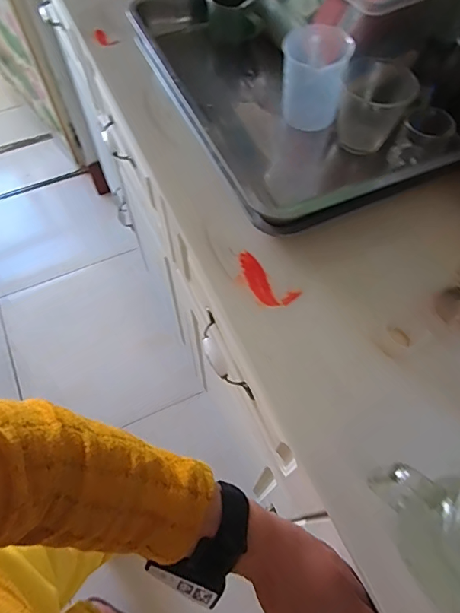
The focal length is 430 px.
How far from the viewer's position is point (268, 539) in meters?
0.353

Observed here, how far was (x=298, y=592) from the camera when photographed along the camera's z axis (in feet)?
1.139

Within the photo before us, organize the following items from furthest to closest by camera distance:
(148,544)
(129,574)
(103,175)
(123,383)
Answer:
(103,175)
(123,383)
(129,574)
(148,544)

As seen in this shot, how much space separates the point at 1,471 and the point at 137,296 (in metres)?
1.238

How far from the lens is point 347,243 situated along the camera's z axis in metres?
0.600

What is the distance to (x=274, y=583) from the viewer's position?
13.40 inches

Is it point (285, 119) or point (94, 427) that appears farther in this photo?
point (285, 119)

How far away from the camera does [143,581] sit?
1140 mm

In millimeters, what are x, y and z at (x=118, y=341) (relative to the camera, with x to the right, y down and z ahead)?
(-372, 118, 1442)

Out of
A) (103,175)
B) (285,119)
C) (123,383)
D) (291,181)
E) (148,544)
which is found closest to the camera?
(148,544)

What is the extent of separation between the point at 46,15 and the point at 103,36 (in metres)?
0.372

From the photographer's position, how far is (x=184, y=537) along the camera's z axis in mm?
324

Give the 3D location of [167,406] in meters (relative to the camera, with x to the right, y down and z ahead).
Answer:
(-0.194, 0.309, 1.335)

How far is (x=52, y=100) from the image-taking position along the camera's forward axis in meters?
1.624

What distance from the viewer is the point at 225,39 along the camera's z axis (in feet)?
2.093

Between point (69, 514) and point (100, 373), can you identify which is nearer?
point (69, 514)

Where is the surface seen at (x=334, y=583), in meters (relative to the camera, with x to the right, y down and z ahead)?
(0.087, 0.231, 0.359)

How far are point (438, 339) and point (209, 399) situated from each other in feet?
3.058

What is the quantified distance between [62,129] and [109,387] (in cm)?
103.3

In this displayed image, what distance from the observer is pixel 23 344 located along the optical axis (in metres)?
1.483

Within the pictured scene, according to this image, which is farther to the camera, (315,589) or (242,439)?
(242,439)

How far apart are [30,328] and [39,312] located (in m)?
0.065

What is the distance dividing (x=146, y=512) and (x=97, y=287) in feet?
4.340
